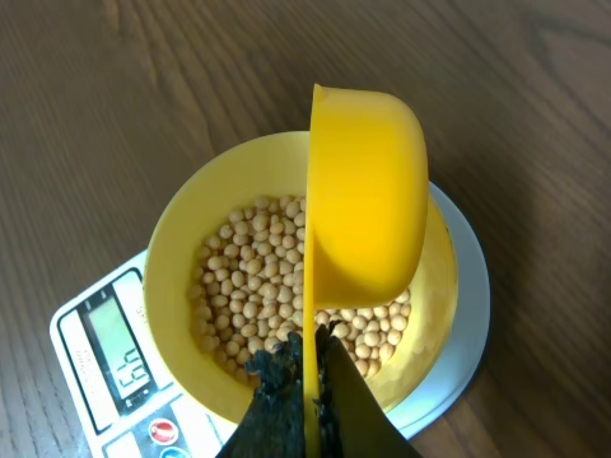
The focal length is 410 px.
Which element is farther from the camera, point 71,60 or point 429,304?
point 71,60

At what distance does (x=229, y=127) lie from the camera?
0.285 m

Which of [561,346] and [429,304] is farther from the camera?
[561,346]

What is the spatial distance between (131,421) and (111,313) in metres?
0.057

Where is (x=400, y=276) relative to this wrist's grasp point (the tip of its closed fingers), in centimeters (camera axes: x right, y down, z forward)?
(2.5, -2.3, 0.8)

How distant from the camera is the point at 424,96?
281mm

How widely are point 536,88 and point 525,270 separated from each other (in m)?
0.130

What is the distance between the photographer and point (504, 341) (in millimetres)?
218

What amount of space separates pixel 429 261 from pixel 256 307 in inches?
3.05

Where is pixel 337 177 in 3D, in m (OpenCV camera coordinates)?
(0.007, -0.012, 0.094)

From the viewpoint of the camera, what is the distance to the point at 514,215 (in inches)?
9.62

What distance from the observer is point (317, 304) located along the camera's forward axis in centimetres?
10.6

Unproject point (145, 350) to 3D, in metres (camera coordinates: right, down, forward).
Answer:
(-0.082, 0.063, 0.211)

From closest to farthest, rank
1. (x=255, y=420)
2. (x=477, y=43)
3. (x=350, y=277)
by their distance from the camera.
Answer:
(x=255, y=420) → (x=350, y=277) → (x=477, y=43)

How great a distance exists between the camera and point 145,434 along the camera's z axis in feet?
0.649

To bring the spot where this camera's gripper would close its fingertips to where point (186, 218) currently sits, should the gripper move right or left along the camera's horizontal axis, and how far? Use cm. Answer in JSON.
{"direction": "left", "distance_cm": 5.0}

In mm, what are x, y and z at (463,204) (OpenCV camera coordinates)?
(95, -15, 250)

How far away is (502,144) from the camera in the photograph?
0.263 m

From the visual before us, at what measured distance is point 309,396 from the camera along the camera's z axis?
68mm

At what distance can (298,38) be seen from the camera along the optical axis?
0.310m

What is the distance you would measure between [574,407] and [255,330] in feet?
0.532

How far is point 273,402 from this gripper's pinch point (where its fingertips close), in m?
0.028

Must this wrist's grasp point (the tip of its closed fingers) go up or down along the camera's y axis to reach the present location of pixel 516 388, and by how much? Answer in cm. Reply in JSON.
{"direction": "down", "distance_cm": 4.6}

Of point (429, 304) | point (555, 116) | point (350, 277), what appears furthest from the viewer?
point (555, 116)

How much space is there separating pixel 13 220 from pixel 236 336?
7.68 inches

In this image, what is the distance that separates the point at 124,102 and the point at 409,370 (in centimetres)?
27.0
